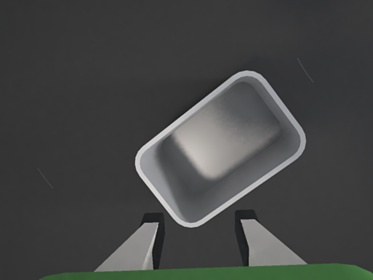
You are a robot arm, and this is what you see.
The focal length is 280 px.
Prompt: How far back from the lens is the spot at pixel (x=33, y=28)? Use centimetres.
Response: 31.6 cm.

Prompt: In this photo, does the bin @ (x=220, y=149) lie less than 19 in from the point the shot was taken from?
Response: Yes.

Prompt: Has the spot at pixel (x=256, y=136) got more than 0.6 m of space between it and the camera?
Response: No.

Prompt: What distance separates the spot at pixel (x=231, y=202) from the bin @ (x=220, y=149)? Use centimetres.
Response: 8.2 cm.

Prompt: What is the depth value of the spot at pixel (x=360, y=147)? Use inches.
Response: 11.1 in.

